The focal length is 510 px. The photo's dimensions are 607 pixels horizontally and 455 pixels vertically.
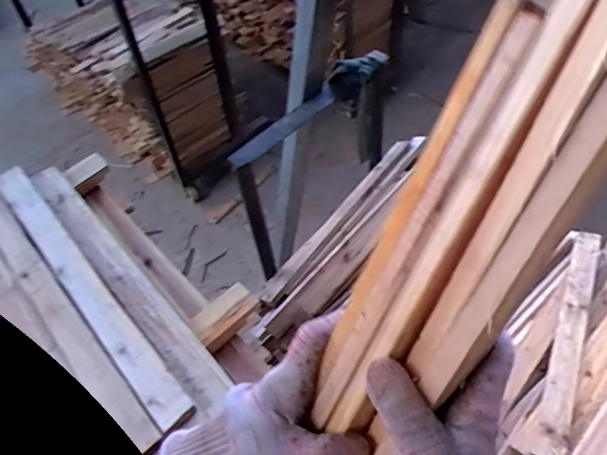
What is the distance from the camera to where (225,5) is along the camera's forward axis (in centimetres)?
258.4

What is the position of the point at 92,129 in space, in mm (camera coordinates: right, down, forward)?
(-1004, -466, 2421)

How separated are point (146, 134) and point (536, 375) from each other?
176.5 centimetres

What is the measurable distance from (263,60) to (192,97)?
2.535ft

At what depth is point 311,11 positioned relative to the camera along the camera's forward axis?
0.741m

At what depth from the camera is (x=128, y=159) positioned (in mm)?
2300

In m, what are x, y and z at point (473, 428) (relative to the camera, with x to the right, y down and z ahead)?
(0.102, 0.120, 0.305)

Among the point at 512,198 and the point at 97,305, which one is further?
the point at 97,305

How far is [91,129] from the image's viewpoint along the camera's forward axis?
243.7 centimetres

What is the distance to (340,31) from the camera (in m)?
2.259

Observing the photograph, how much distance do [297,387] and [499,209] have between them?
180 millimetres

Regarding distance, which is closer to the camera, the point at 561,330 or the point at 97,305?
the point at 97,305

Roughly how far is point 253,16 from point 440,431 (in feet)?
8.332

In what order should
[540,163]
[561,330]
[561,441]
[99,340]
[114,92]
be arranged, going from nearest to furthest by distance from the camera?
[540,163]
[99,340]
[561,441]
[561,330]
[114,92]

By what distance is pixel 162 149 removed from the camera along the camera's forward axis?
219.1 centimetres

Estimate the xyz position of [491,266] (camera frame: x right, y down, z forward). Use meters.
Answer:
(0.101, 0.021, 0.273)

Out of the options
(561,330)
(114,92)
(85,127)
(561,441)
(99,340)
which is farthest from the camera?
(85,127)

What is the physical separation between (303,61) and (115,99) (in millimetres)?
1474

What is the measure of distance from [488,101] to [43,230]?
23.45 inches

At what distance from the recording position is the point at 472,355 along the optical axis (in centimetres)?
29.9

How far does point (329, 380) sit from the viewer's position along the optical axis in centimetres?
34.7

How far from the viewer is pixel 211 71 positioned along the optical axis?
82.27 inches
